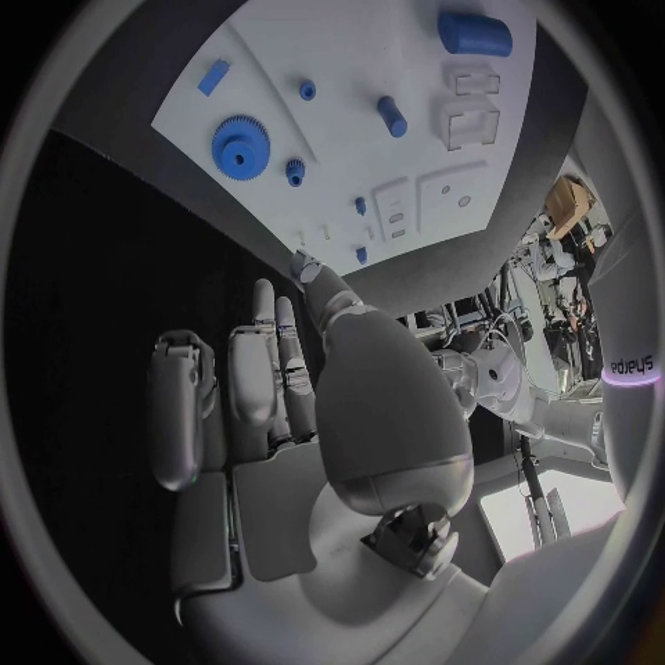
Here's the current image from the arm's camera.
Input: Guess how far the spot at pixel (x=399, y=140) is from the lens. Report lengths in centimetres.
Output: 15.6 centimetres.
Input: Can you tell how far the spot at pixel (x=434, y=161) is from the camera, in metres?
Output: 0.177 metres.
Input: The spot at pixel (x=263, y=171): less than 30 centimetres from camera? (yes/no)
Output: Yes.
